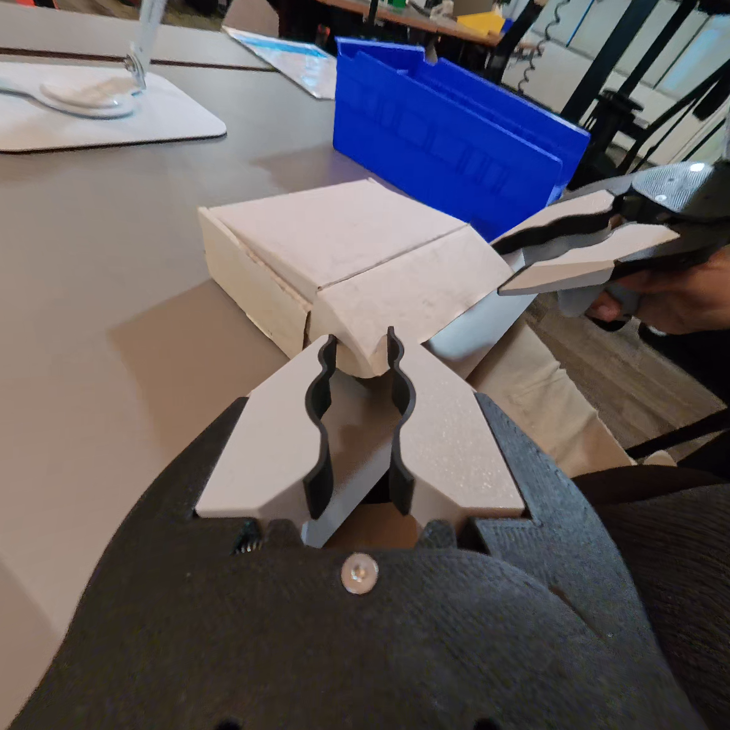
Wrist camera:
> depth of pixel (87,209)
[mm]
232 millimeters
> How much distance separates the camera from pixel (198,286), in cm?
21.8 centimeters
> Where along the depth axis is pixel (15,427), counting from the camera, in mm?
141 millimeters
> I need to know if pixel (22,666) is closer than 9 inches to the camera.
yes
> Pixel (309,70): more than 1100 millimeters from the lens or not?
no
